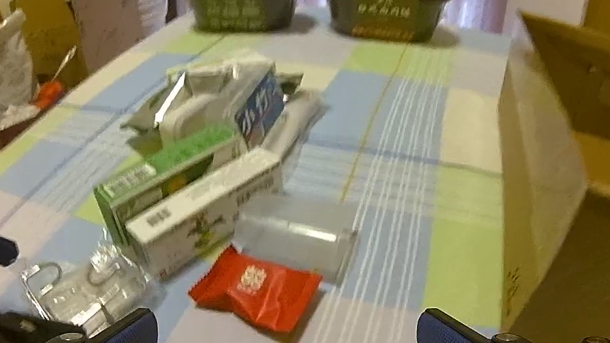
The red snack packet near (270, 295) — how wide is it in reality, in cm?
Roughly 4.0 centimeters.

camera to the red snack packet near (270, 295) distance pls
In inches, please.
Roughly 9.9 inches.

